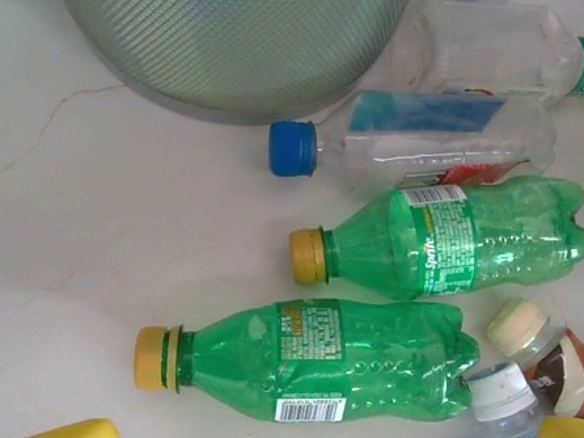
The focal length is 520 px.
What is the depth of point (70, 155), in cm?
29.1
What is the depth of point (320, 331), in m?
0.232
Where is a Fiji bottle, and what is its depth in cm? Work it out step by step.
Position in the image: (384, 142)
Edges: (269, 158), (550, 119)
Size in pixels = √((550 − 269)² + (158 − 119)²) = 284 px
Actual size ≈ 16.2 cm
Distance from the camera = focal length × actual size / size in pixels = 520 × 16.2 / 284 = 29.7 cm
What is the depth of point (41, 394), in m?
0.257
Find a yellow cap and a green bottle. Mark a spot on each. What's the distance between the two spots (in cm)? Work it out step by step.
Yellow cap: pixel (305, 241), depth ≈ 27.2 cm
Green bottle: pixel (299, 359), depth ≈ 22.5 cm
Gap in the image plane ≈ 5.3 cm
Depth gap = 27.2 − 22.5 = 4.7 cm
Distance = √(gap in the image plane² + depth gap²) = √(5.3² + 4.7²) = 7.1 cm
